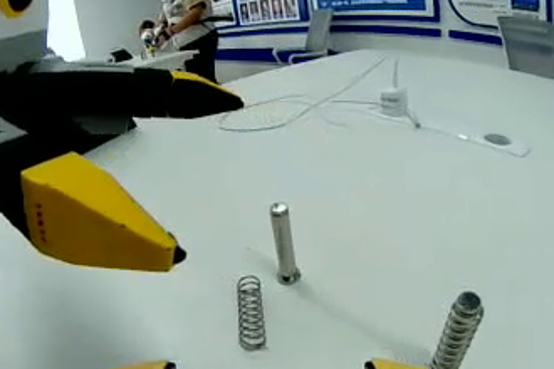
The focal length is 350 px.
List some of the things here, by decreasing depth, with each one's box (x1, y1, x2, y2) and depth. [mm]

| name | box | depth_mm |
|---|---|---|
| gray mesh chair | [272, 8, 332, 64] | 2511 |
| silver metal pin | [270, 203, 301, 285] | 237 |
| metal spring | [237, 275, 265, 351] | 234 |

